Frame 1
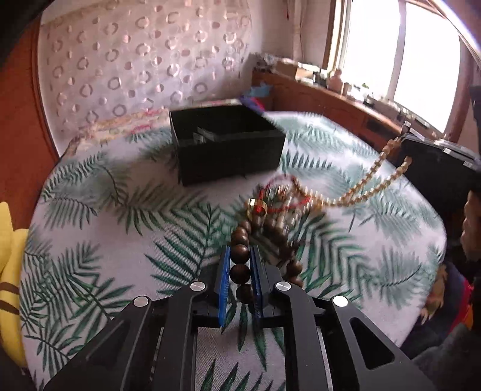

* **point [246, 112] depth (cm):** 27.8
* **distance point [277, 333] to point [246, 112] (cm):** 29.9
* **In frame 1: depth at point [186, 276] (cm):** 13.7
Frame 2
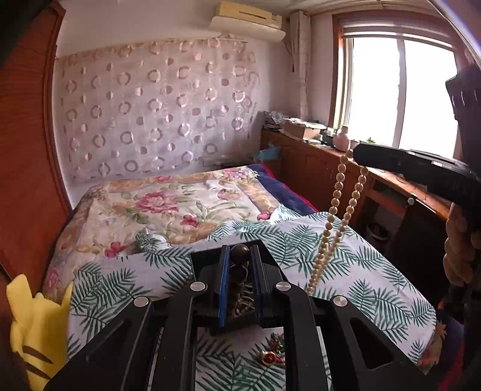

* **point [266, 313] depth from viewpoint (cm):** 6.8
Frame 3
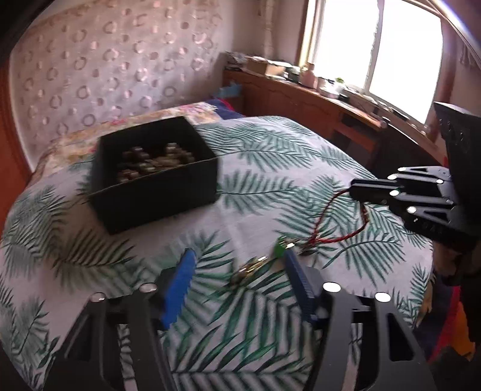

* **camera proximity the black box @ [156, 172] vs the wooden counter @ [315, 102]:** black box
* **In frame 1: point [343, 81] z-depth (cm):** 117.8
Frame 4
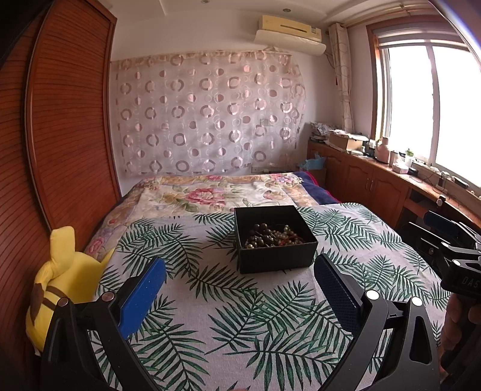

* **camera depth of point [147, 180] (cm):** 132.8
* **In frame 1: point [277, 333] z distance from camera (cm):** 11.0
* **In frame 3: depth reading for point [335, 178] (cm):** 26.8
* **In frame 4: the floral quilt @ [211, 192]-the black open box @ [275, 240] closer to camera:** black open box
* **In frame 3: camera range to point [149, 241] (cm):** 15.8
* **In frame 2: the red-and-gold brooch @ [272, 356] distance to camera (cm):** 18.7
